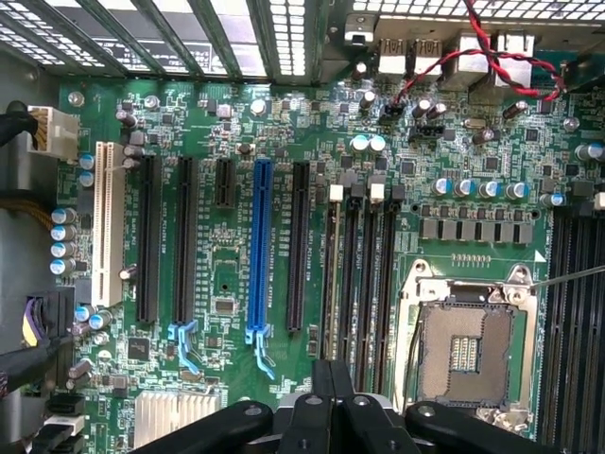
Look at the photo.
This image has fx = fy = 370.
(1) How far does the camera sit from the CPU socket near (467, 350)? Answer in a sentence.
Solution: The depth at the CPU socket near (467, 350) is 21 cm.
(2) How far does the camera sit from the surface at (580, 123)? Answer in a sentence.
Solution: The depth at the surface at (580, 123) is 20 cm.
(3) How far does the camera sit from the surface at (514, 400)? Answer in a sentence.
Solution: The depth at the surface at (514, 400) is 21 cm.
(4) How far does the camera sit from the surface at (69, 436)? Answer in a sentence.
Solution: The depth at the surface at (69, 436) is 21 cm.
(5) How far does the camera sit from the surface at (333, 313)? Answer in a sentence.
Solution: The depth at the surface at (333, 313) is 21 cm.
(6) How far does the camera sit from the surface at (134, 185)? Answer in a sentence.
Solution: The depth at the surface at (134, 185) is 20 cm.
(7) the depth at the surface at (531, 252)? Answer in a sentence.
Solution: Looking through the camera, the surface at (531, 252) is about 20 cm away.
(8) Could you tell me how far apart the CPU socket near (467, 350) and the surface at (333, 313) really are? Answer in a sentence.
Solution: Taking depth into account, the CPU socket near (467, 350) and the surface at (333, 313) are 8 cm apart.
